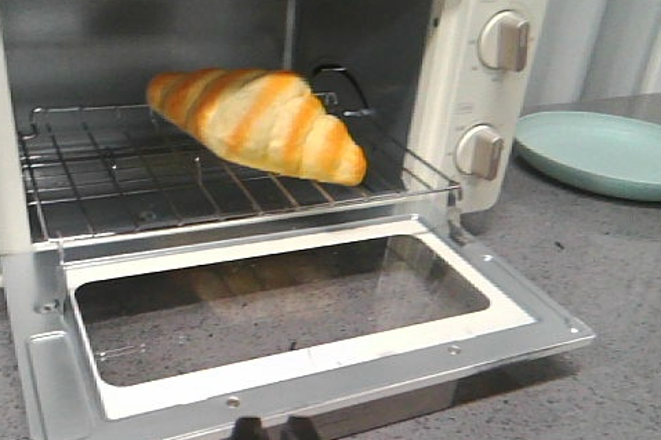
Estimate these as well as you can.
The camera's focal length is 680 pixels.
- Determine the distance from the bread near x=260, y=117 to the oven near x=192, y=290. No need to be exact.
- Close to 0.12 m.
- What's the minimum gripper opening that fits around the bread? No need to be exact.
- Something like 0.06 m.
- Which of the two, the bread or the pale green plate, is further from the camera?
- The pale green plate is the farther one.
